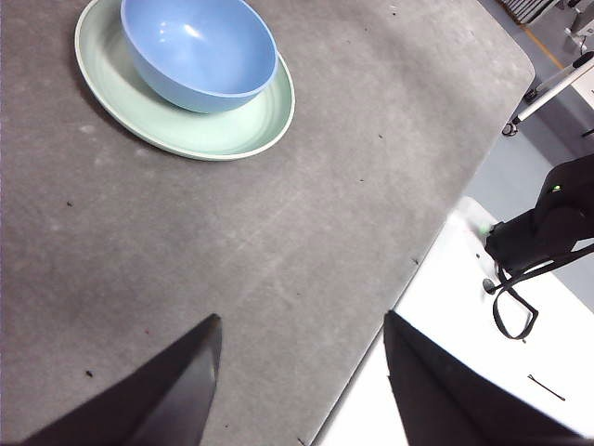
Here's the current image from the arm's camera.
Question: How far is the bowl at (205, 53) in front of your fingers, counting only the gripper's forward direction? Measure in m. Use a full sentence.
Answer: The gripper's remaining advance to be level with the bowl at (205, 53) is 0.350 m.

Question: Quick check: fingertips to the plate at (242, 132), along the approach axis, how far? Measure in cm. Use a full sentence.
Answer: In the pointing direction, the distance still to close between the jaws and the plate at (242, 132) is 31.1 cm.

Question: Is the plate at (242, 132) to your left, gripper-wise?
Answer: Yep

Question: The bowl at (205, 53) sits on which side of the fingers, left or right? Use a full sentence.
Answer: In the photo, the bowl at (205, 53) is found to the left of the gripper.

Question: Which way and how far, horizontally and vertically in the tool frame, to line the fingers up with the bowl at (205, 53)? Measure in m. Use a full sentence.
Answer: In the gripper's own frame, pointing the fingers straight at the bowl at (205, 53) calls for a shift of 0.099 m to the left and 0.082 m up.

